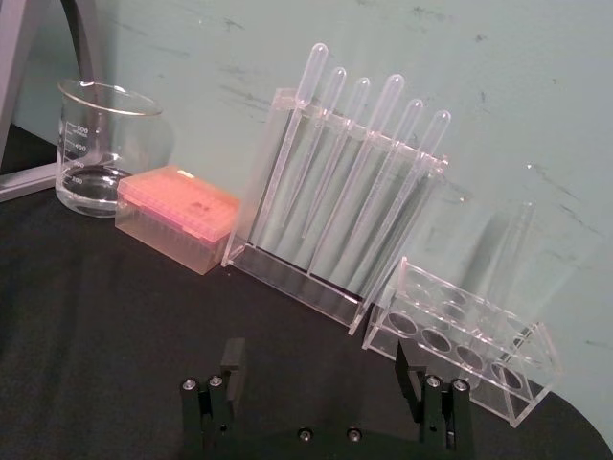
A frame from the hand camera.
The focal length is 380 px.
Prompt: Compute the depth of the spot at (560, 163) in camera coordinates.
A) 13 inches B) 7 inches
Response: A

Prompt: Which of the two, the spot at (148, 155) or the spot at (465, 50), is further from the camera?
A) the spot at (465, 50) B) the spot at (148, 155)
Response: B

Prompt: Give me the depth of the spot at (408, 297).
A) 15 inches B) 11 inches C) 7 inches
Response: A

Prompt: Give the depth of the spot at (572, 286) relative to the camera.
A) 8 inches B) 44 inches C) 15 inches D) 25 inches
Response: C

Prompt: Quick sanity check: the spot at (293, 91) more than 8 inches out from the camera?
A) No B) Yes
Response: B

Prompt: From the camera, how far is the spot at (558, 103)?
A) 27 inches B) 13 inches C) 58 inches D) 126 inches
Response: B

